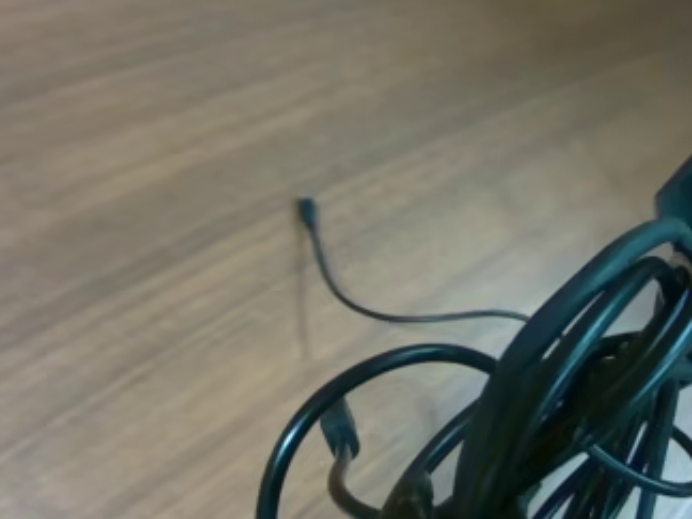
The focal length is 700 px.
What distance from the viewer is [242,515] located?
14.10 inches

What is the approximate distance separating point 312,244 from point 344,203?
1.53 inches

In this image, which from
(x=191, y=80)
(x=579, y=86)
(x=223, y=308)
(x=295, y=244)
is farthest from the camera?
(x=579, y=86)

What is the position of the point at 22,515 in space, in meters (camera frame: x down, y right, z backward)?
(0.117, -0.145, -0.339)

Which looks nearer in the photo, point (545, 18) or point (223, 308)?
point (223, 308)

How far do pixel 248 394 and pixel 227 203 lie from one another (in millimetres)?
120

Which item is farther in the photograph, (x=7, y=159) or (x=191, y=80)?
(x=191, y=80)

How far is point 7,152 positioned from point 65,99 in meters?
0.049

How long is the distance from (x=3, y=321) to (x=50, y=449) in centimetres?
7.1

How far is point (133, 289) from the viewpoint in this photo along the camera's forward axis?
1.316 feet

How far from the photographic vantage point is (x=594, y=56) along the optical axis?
60.0cm

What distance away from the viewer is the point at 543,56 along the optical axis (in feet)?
1.905

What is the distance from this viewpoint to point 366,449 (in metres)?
0.387

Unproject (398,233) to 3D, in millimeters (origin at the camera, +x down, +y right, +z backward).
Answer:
(-17, 36, -459)

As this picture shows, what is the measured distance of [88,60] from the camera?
1.520 feet

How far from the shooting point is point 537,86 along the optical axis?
55.9 centimetres

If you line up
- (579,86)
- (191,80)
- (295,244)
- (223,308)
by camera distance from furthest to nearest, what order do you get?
(579,86) → (191,80) → (295,244) → (223,308)

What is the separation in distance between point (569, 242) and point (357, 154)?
16.5 centimetres

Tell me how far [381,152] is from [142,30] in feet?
0.576

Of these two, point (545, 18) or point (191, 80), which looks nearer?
point (191, 80)

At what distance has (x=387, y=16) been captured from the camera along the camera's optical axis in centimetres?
55.2

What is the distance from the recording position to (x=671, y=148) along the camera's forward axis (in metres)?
0.569

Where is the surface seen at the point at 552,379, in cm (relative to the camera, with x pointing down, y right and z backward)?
(1.8, 3.0, -9.9)
